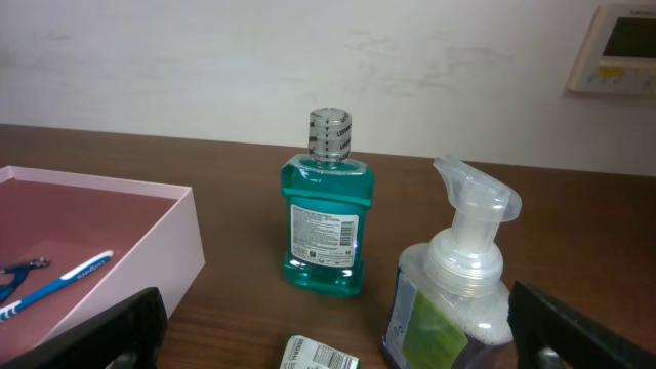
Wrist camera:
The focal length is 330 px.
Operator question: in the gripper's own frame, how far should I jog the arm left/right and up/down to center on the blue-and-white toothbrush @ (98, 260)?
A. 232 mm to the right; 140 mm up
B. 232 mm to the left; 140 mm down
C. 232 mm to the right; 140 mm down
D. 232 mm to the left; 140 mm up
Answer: B
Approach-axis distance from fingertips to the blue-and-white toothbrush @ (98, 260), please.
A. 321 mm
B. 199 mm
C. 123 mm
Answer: B
